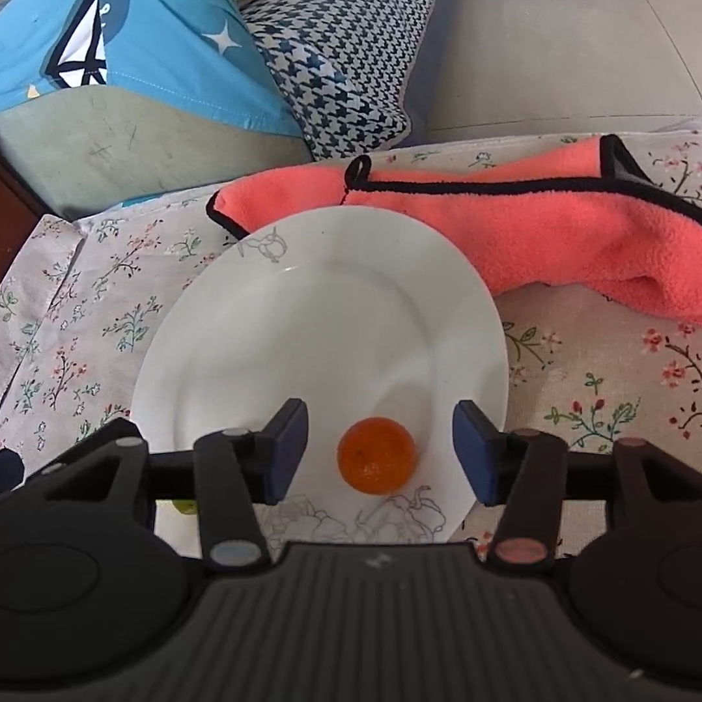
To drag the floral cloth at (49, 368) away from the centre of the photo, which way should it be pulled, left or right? left
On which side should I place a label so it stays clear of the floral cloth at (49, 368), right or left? right
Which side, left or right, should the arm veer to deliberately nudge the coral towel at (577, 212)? right
